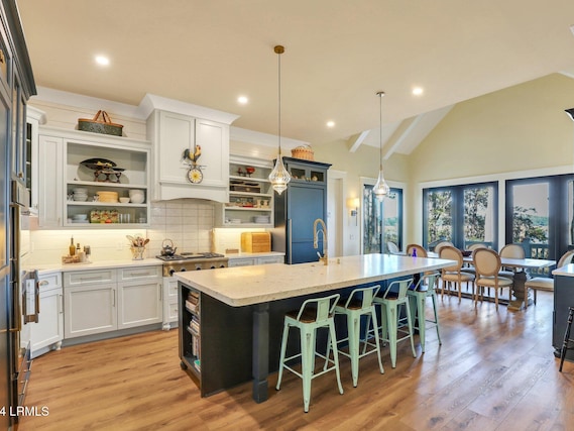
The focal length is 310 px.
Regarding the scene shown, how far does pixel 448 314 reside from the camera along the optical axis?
4.56 m

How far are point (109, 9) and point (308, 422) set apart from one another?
10.6 ft

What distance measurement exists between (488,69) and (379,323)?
2.93 metres

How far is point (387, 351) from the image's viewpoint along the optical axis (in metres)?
3.24

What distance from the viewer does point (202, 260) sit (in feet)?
13.5

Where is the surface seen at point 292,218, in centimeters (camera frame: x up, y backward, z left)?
(-5, -524, -9)

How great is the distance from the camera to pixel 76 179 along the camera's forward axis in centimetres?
388

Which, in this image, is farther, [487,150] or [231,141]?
[487,150]

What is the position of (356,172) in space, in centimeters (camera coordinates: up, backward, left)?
(102, -736, -163)

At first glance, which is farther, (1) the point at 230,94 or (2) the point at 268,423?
(1) the point at 230,94

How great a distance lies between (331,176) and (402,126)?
220 cm

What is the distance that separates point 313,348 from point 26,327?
2534 mm

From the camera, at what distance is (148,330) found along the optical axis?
12.8 feet

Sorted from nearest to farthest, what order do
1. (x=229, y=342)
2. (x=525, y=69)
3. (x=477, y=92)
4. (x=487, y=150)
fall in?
(x=229, y=342), (x=525, y=69), (x=477, y=92), (x=487, y=150)

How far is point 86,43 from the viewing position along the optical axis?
2.77 m

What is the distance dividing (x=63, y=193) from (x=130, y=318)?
63.9 inches

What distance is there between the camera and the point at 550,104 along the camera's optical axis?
6.08 meters

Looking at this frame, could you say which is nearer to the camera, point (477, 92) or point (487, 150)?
point (477, 92)

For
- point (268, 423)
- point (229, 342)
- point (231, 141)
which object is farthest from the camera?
point (231, 141)

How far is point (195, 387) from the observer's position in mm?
2584

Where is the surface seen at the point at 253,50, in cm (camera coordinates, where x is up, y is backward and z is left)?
(150, -289, 30)

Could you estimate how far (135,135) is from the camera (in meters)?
4.33

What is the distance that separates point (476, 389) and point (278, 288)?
1.84m
